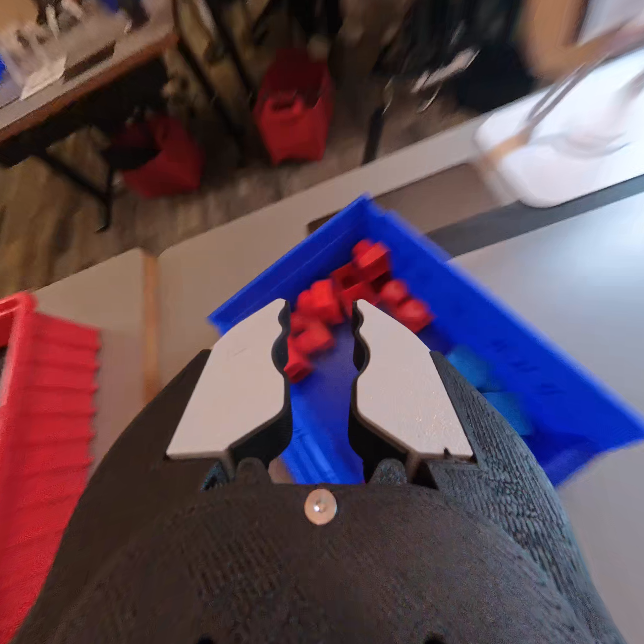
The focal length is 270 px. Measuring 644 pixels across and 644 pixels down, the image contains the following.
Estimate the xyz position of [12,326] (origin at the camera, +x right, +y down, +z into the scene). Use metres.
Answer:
(-0.424, 0.006, 0.370)

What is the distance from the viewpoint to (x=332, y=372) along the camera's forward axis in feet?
1.08

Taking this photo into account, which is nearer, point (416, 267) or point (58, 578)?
point (58, 578)

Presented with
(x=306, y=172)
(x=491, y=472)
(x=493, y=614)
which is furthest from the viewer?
(x=306, y=172)

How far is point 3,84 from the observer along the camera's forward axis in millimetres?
1240

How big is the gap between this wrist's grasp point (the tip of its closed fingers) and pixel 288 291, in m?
0.18

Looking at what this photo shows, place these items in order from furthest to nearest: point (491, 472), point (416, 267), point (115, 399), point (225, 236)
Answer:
point (225, 236) → point (115, 399) → point (416, 267) → point (491, 472)

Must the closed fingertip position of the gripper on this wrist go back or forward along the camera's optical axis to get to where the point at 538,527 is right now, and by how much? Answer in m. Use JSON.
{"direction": "back", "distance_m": 0.094}

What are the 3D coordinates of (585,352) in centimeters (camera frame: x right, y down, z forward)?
(26.4, 3.0, 27.1)

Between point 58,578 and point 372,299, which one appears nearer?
point 58,578

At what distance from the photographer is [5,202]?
2.26 metres

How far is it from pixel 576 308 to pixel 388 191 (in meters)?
0.27

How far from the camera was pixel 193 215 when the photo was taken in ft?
5.24

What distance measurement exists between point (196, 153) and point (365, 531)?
2.05 metres

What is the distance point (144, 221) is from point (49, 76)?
27.33 inches

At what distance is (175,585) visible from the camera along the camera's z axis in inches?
1.60

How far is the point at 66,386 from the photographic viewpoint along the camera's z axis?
353mm

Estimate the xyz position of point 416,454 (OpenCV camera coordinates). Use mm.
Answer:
(22, 31, 63)

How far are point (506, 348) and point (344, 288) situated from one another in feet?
0.58

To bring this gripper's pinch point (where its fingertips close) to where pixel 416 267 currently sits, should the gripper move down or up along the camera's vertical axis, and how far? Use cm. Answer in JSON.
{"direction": "up", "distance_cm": 4.7}

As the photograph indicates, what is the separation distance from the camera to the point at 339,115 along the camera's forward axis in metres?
1.53

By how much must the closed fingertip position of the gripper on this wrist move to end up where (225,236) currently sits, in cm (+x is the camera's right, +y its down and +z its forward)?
(-16.0, -13.4, 30.5)

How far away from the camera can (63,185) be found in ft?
6.88

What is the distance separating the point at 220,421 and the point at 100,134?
2315mm

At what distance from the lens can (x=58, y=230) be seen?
1.93 metres

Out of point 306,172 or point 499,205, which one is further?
point 306,172

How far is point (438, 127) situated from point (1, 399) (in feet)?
5.66
